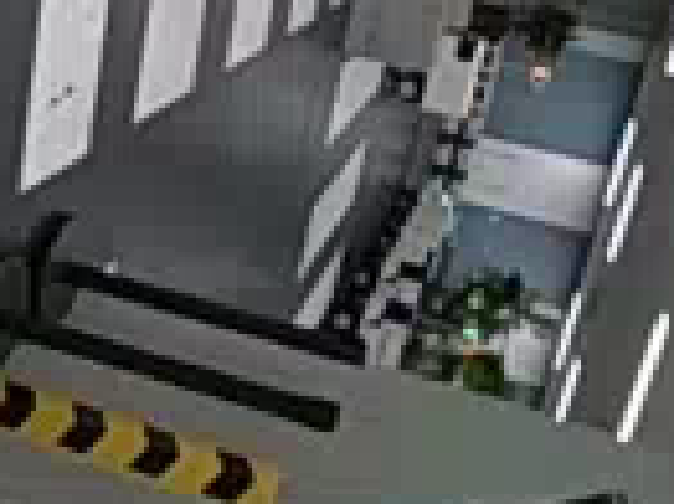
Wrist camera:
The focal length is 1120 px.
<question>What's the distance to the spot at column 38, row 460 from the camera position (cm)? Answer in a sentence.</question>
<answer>The spot at column 38, row 460 has a depth from the camera of 277.9cm.</answer>
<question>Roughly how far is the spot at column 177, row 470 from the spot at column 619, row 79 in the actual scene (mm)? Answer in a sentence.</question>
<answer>Between the spot at column 177, row 470 and the spot at column 619, row 79, the distance is 13958mm.</answer>
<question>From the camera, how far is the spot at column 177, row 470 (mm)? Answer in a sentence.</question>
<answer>The range from the camera to the spot at column 177, row 470 is 2660mm.</answer>
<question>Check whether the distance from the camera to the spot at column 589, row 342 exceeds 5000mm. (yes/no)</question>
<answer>Yes.</answer>
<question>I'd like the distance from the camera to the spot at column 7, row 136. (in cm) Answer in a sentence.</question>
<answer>The estimated depth of the spot at column 7, row 136 from the camera is 255.3cm.</answer>
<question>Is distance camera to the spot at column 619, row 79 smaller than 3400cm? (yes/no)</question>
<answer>Yes.</answer>
